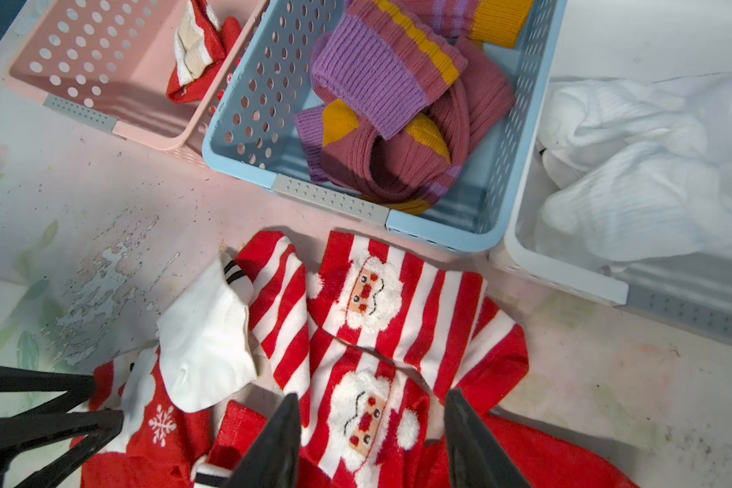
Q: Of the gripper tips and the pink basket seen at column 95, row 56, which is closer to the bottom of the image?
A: the gripper tips
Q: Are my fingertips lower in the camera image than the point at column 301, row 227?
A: yes
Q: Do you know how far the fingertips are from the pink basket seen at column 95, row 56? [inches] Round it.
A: 17 in
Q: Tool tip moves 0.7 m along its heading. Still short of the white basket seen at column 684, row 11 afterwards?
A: no
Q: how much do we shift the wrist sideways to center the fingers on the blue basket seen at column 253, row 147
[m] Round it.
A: 0.10 m left
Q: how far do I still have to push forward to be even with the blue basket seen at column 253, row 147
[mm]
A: 200 mm
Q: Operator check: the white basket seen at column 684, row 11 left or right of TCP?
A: right
